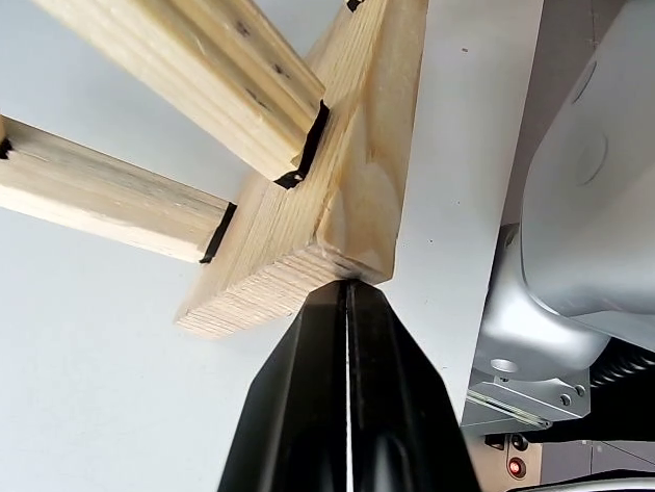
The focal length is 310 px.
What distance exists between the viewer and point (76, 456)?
154mm

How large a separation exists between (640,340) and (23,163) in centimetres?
29.7

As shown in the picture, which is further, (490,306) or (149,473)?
(490,306)

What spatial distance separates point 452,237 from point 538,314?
79 millimetres

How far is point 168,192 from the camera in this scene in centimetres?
16.1

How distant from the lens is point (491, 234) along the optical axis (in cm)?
25.0

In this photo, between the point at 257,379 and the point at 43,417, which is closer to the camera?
the point at 257,379

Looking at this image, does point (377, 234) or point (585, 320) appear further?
point (585, 320)

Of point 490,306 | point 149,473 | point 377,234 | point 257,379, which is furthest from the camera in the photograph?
point 490,306

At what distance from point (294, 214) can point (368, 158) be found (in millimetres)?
28

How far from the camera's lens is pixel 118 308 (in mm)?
198

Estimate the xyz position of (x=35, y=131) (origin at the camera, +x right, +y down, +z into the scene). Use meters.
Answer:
(-0.121, -0.047, 0.137)

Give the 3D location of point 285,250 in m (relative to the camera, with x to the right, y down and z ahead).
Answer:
(-0.012, 0.001, 0.089)

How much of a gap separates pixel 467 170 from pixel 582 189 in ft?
0.510

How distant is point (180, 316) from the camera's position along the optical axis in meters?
0.188

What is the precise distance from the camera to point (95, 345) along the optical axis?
0.185m

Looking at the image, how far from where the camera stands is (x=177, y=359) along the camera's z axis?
0.184m

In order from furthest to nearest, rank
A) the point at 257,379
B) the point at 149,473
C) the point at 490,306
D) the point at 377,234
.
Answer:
the point at 490,306 → the point at 149,473 → the point at 377,234 → the point at 257,379

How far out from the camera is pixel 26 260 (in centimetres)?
21.2

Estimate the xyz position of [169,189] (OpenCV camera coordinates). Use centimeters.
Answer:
(-7.8, -2.7, 16.2)

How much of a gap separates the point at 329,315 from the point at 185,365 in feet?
0.485

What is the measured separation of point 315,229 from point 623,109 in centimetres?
14.3

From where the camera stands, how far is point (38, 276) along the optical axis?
0.206 m
